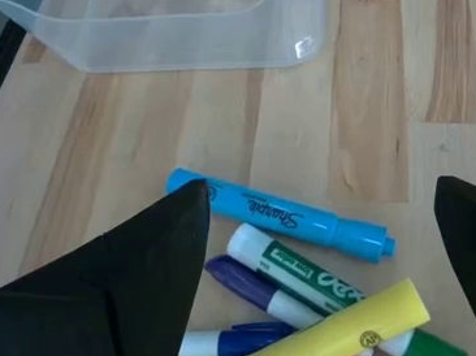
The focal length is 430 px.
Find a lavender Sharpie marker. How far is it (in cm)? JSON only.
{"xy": [233, 274], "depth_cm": 20.4}
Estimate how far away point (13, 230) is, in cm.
24.2
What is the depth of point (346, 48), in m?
0.273
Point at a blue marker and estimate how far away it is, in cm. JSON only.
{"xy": [288, 217], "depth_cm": 21.0}
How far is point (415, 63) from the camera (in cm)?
26.1
